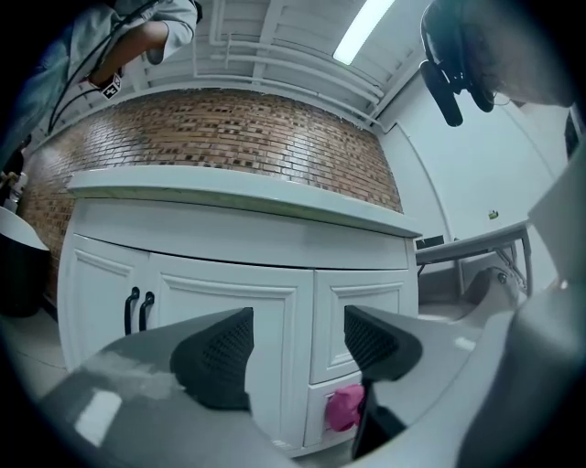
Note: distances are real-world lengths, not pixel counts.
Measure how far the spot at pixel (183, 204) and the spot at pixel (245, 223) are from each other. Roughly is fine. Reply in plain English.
The estimated distance from the spot at pixel (245, 223) to the spot at pixel (183, 204) is 5 in.
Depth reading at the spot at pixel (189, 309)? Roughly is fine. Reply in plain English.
The photo places the spot at pixel (189, 309) at a depth of 7 in.
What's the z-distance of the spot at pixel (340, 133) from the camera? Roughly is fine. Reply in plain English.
The spot at pixel (340, 133) is at a depth of 48 in.
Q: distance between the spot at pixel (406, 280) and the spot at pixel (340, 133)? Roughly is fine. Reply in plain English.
As the crow flies, the spot at pixel (406, 280) to the spot at pixel (340, 133) is 59 in.
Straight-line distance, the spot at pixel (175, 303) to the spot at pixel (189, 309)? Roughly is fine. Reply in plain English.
In the real scene, the spot at pixel (175, 303) and the spot at pixel (189, 309) are separated by 1 in, point to point.
